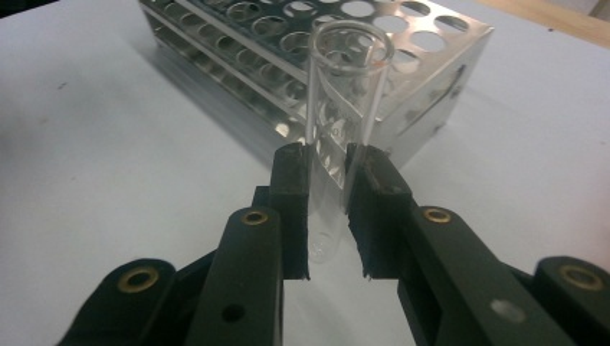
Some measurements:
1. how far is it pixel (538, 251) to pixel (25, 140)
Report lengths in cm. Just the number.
33.8
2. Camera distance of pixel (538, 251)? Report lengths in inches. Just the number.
6.7
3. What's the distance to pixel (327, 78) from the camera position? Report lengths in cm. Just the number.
7.0
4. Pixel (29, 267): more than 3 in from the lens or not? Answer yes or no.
Yes.
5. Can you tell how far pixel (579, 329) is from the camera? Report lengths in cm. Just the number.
5.1
